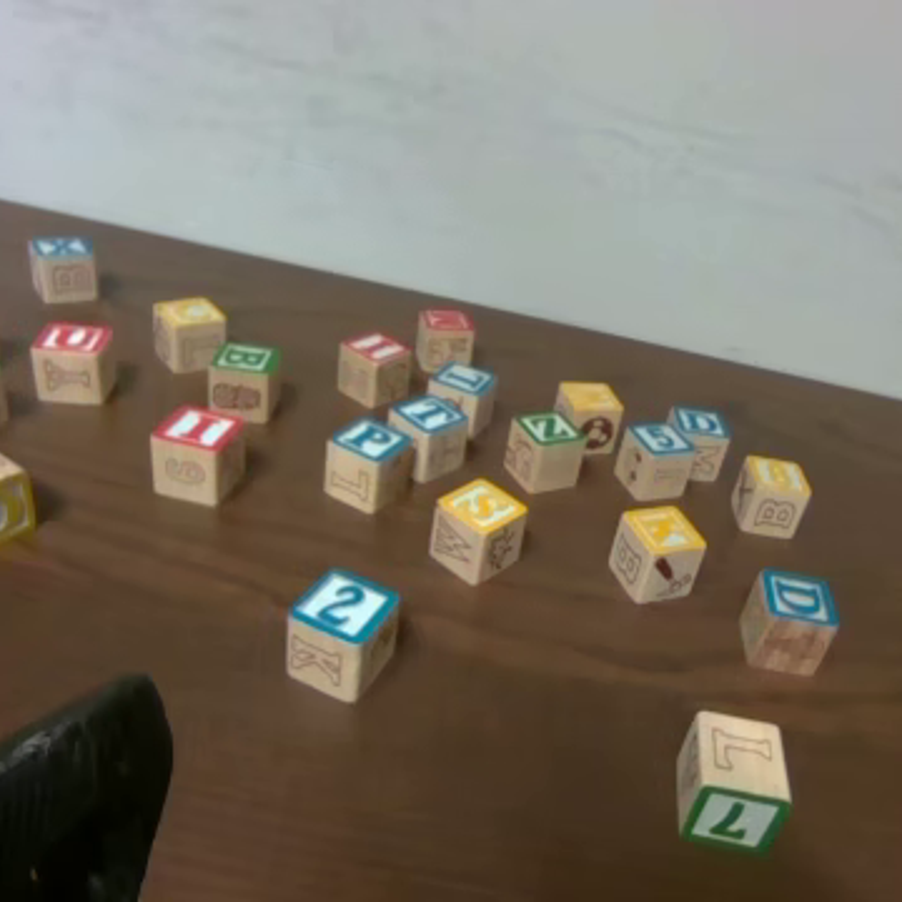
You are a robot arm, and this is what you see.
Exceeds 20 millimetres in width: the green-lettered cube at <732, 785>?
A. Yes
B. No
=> A
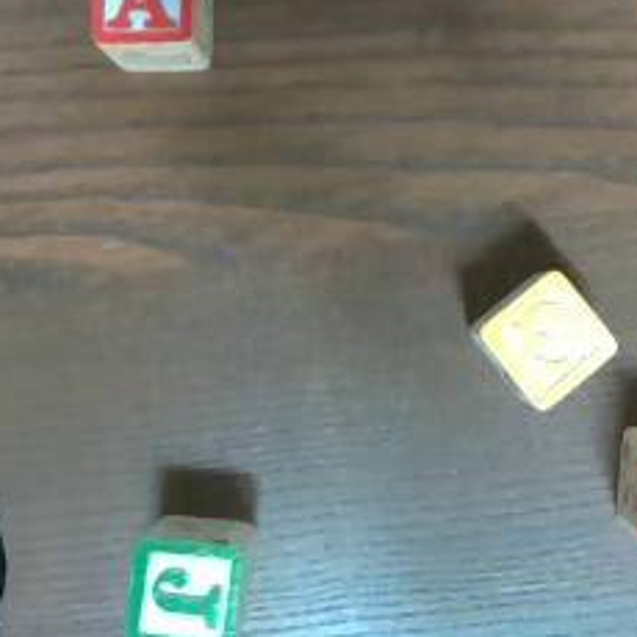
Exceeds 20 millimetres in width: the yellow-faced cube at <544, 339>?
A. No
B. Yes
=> B
